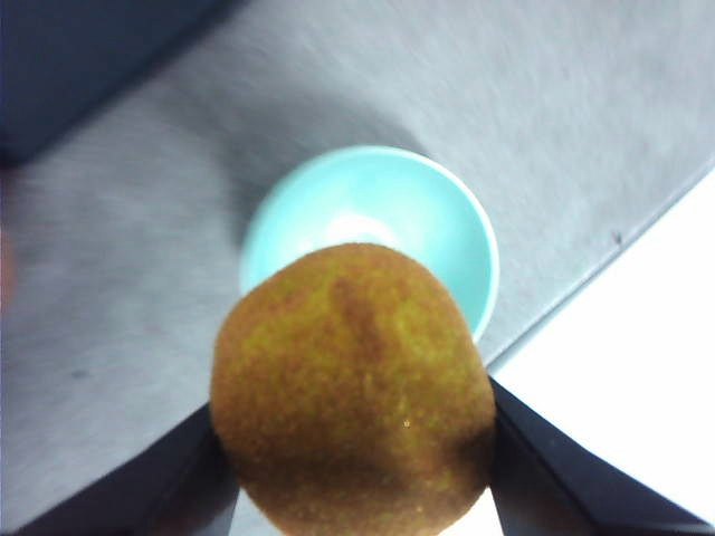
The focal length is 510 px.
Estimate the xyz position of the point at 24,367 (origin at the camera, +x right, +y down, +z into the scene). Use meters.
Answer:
(-0.183, 0.053, 0.272)

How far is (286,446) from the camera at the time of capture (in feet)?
0.270

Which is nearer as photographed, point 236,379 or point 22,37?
point 236,379

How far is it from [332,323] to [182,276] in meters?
0.218

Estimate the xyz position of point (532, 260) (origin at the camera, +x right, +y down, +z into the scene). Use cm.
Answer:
(10.2, -0.5, 31.2)

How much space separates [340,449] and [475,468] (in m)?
0.026

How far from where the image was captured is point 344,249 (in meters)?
0.100

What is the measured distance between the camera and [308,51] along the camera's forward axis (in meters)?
0.286

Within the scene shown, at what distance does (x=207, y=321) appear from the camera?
285 millimetres

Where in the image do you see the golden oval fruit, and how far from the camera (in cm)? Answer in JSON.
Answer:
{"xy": [351, 391], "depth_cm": 8.2}

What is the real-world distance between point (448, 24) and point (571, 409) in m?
0.247

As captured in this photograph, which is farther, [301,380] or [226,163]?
[226,163]

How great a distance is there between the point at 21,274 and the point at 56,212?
1.46 inches

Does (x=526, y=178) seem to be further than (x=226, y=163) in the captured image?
Yes

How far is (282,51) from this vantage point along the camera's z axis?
284 mm

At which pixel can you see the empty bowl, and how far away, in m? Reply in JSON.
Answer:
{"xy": [374, 218], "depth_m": 0.291}

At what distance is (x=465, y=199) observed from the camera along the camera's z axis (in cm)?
24.8

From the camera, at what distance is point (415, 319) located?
0.088 meters

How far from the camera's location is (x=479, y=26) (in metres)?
0.300
